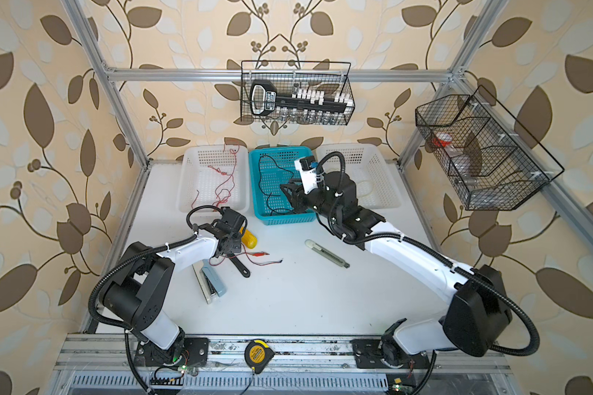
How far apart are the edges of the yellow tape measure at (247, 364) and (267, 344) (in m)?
0.069
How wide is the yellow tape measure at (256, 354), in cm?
7.3
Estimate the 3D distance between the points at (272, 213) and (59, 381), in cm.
78.8
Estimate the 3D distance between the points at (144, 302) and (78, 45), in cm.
82.8
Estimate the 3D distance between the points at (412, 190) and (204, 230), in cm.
95.9
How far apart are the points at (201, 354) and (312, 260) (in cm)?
44.5
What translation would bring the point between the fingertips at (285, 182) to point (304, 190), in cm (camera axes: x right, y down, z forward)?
4.0, 2.3, -9.5
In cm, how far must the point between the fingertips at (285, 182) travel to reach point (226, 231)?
21.7
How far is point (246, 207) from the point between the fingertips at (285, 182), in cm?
22.1
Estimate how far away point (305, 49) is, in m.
0.878
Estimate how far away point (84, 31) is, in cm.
82.0
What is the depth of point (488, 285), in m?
0.414
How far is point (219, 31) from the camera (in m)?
0.839
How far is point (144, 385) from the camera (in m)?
0.702
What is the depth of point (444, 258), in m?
0.469
